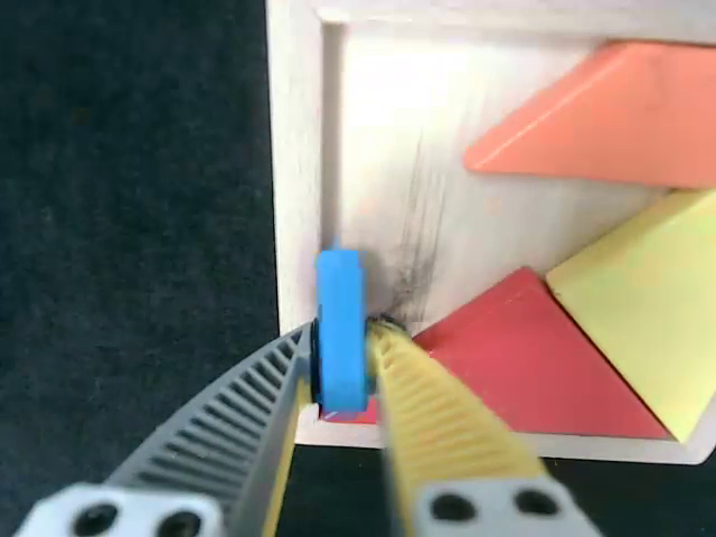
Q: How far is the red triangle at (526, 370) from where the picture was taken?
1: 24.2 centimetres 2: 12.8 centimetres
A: 2: 12.8 centimetres
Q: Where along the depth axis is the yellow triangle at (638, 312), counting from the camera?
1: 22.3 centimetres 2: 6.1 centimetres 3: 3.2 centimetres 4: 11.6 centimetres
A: 4: 11.6 centimetres
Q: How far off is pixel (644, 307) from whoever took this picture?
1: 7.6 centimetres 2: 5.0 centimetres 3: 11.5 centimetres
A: 3: 11.5 centimetres
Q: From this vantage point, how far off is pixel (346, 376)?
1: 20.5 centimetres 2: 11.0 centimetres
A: 2: 11.0 centimetres
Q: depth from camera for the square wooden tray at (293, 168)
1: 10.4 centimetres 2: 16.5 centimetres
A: 1: 10.4 centimetres
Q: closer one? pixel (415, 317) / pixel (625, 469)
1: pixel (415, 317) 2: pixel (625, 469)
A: 1: pixel (415, 317)
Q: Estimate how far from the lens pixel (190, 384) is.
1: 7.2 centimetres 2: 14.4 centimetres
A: 2: 14.4 centimetres
